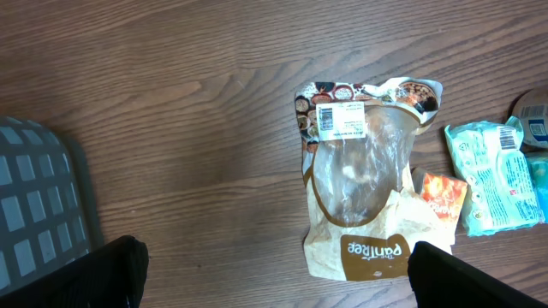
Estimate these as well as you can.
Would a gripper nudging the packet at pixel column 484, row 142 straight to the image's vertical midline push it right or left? left
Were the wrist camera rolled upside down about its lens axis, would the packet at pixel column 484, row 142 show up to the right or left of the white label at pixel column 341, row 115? left
